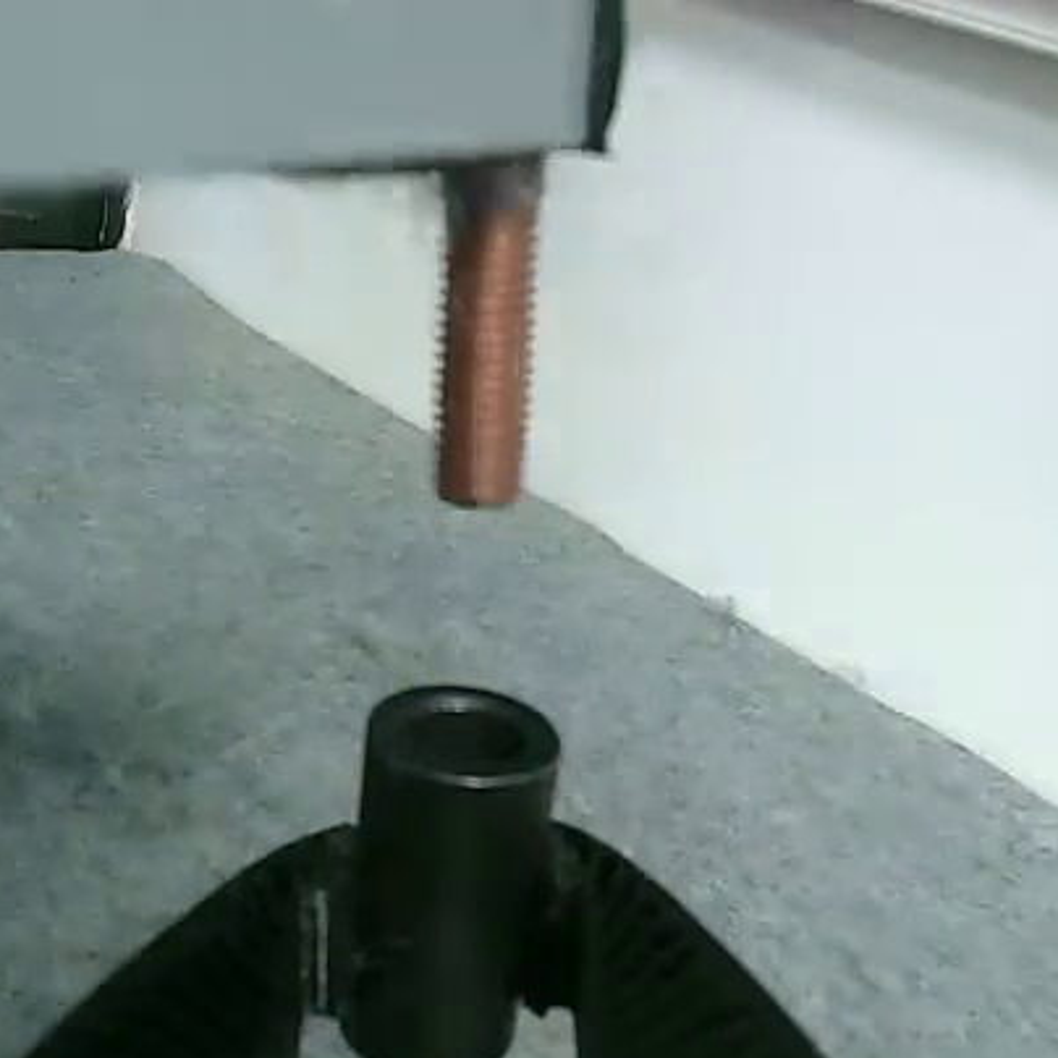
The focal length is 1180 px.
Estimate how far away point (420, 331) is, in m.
0.586
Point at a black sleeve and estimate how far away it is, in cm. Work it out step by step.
Location: (454, 878)
Edge pixels: (348, 862), (548, 908)
Span in pixels = √((548 - 348)² + (908 - 862)²) = 205 px
Physical span ≈ 2.0 cm
Distance = focal length × physical span / span in pixels = 1180 × 2.0 / 205 = 11.5 cm
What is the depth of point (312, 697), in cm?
37.6
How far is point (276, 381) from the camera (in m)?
0.600
